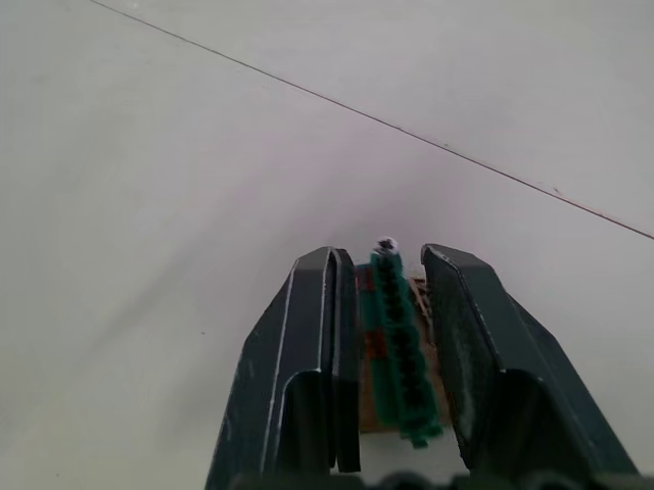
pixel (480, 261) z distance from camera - 7.9 centimeters
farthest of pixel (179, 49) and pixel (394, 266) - pixel (179, 49)
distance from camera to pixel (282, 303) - 7.0 centimeters
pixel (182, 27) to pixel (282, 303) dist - 21.7 centimeters
